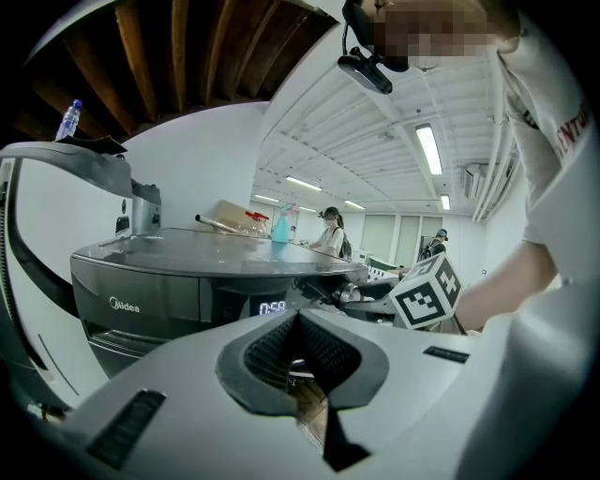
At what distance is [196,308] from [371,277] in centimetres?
348.7

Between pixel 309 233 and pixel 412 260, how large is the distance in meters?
4.01

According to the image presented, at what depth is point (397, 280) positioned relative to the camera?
0.792ft

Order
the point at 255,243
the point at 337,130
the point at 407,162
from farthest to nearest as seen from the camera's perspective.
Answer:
the point at 407,162
the point at 337,130
the point at 255,243

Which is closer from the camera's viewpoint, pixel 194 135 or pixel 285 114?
pixel 194 135

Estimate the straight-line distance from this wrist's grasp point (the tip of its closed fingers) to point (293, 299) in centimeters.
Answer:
11.5

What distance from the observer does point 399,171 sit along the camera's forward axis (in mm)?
2541

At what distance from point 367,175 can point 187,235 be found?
12.744 feet

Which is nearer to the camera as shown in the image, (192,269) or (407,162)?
(192,269)

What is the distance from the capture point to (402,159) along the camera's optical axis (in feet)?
7.01

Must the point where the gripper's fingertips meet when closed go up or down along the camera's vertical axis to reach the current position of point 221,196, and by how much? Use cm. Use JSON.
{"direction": "up", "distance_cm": 54.9}

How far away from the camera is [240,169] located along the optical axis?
1532 mm

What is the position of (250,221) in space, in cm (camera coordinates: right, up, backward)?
(-34.0, 13.5, -99.5)

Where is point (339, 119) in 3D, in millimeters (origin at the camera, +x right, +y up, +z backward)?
(608, 1745, -1635)

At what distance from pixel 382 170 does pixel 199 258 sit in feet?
11.99

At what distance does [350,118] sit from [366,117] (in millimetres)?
224

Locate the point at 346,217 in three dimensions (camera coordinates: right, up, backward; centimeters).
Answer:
(186.5, 85.7, -523.0)

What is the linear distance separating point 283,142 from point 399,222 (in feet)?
14.52

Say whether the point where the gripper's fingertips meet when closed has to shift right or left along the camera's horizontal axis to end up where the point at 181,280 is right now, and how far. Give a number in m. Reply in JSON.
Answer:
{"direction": "left", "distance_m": 0.143}

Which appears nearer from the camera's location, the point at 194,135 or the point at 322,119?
the point at 194,135

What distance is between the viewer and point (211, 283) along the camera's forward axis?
0.15 m

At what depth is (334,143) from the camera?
89.65 inches

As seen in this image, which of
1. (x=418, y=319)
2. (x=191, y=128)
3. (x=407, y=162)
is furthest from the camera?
(x=407, y=162)

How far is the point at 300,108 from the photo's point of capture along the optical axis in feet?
5.03

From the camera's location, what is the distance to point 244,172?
1.58 m

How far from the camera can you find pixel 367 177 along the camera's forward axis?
3306 millimetres

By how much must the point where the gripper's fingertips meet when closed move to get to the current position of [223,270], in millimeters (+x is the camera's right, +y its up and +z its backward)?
(-104, 14, -60)
